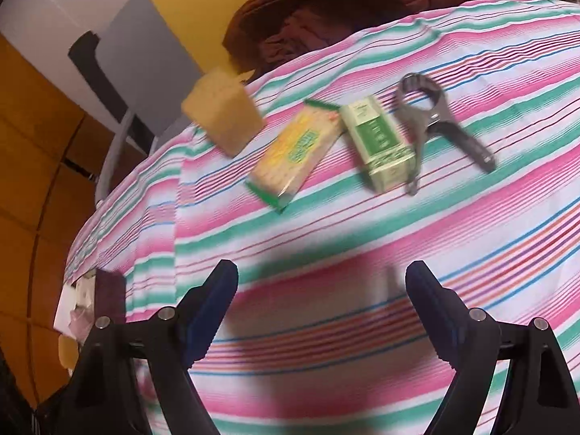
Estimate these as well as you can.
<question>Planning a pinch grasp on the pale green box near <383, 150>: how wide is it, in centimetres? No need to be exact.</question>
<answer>Just about 3 centimetres.</answer>
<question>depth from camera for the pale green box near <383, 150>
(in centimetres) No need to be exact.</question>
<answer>It's roughly 16 centimetres from the lens.</answer>
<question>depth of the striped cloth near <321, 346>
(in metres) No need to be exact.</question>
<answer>It's about 0.15 metres away.</answer>
